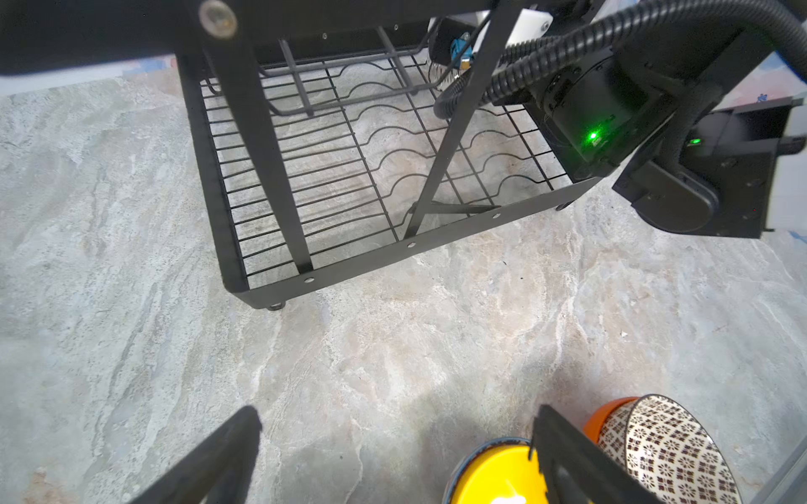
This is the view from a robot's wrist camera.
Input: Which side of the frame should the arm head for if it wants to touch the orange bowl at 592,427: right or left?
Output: right
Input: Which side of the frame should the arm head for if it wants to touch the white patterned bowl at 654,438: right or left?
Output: right
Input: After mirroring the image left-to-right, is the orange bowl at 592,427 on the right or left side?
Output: left
